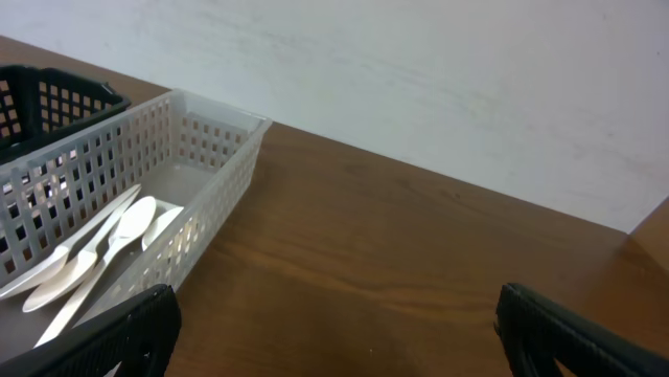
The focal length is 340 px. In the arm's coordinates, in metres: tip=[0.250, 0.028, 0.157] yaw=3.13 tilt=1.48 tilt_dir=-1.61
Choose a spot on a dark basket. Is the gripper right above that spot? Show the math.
Dark basket: pixel (54, 103)
Where the gripper would land: below the picture
Offset right in the picture ≈ -0.293 m
Offset up in the picture ≈ 0.304 m
Picture right, in the arm's axes = (cos(yaw), sin(yaw)) = (cos(3.13), sin(3.13)) = (-1.000, 0.012)
Picture up, in the arm's axes = (-sin(yaw), cos(yaw)) = (-0.012, -1.000)
Move = offset right × picture right + offset up × picture up = -0.293 × (-1.000, 0.012) + 0.304 × (-0.012, -1.000) = (0.289, -0.308) m
New position = tip + move = (0.250, 0.028) + (0.289, -0.308) = (0.539, -0.280) m
Distance to move = √(0.289² + (-0.308)²) = 0.422 m
Lined up (within 0.02 m)? 0.422 ≥ 0.02, so no
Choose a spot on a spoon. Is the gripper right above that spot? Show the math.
Spoon: pixel (138, 216)
Where the gripper would land: below the picture
Offset right in the picture ≈ -0.150 m
Offset up in the picture ≈ 0.193 m
Picture right, in the arm's axes = (cos(yaw), sin(yaw)) = (cos(3.13), sin(3.13)) = (-1.000, 0.012)
Picture up, in the arm's axes = (-sin(yaw), cos(yaw)) = (-0.012, -1.000)
Move = offset right × picture right + offset up × picture up = -0.150 × (-1.000, 0.012) + 0.193 × (-0.012, -1.000) = (0.148, -0.195) m
New position = tip + move = (0.250, 0.028) + (0.148, -0.195) = (0.398, -0.167) m
Distance to move = √(0.148² + (-0.195)²) = 0.245 m
Lined up (within 0.02 m)? 0.245 ≥ 0.02, so no
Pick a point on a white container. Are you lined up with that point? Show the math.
White container: pixel (178, 146)
Where the gripper would land: below the picture
Offset right in the picture ≈ -0.164 m
Offset up in the picture ≈ 0.320 m
Picture right, in the arm's axes = (cos(yaw), sin(yaw)) = (cos(3.13), sin(3.13)) = (-1.000, 0.012)
Picture up, in the arm's axes = (-sin(yaw), cos(yaw)) = (-0.012, -1.000)
Move = offset right × picture right + offset up × picture up = -0.164 × (-1.000, 0.012) + 0.320 × (-0.012, -1.000) = (0.160, -0.322) m
New position = tip + move = (0.250, 0.028) + (0.160, -0.322) = (0.410, -0.294) m
Distance to move = √(0.160² + (-0.322)²) = 0.360 m
Lined up (within 0.02 m)? 0.360 ≥ 0.02, so no
